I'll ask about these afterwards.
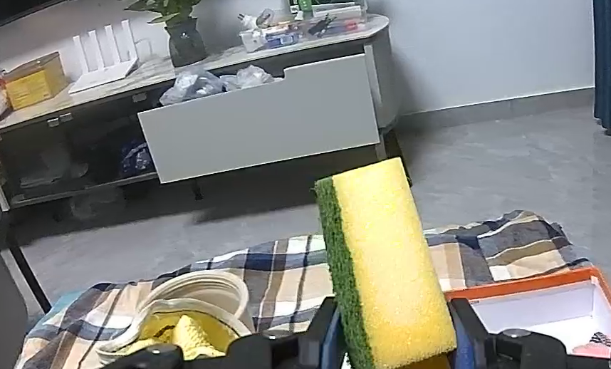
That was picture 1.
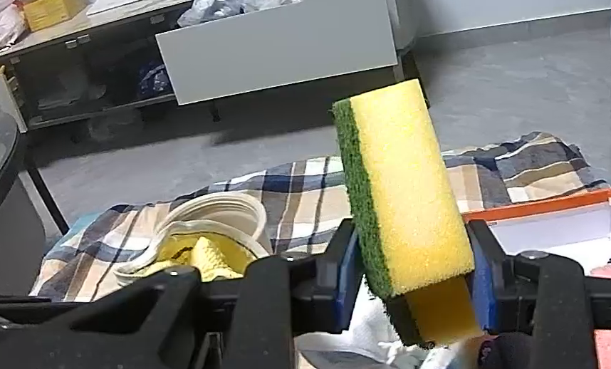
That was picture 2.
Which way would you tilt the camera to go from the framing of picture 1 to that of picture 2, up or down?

down

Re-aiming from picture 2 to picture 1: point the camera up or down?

up

